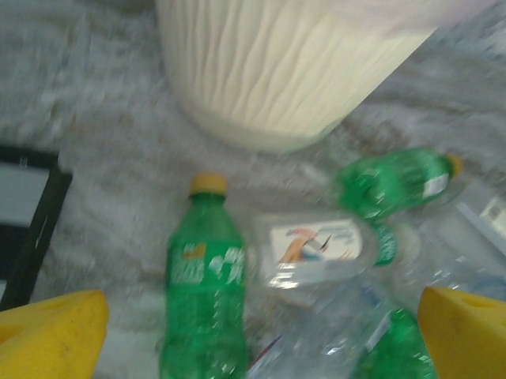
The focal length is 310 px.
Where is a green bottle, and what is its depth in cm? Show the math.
Location: (204, 284)
Endpoints: (165, 277), (245, 277)
Size in pixels = 245 - 165 = 80 px
Actual size ~ 5.7 cm
Depth = focal length * actual size / size in pixels = 310 * 5.7 / 80 = 22.1 cm
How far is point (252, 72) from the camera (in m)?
0.22
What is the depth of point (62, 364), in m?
0.08
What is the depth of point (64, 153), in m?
0.28
